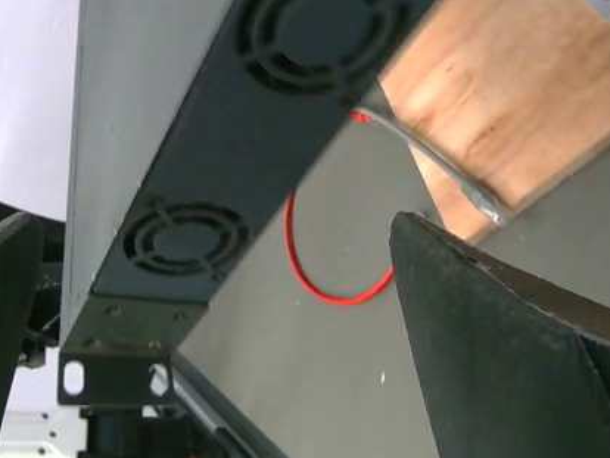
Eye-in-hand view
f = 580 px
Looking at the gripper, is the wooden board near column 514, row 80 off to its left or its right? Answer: right
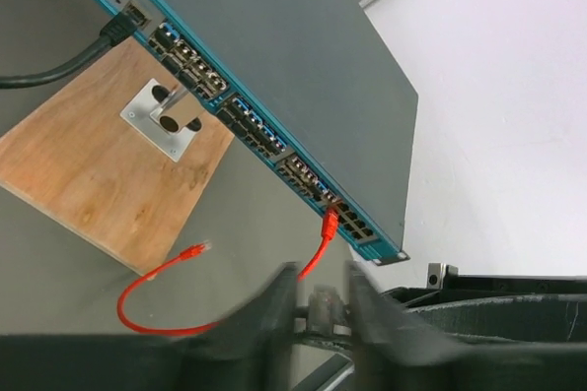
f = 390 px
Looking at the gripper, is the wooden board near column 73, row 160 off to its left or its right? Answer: left
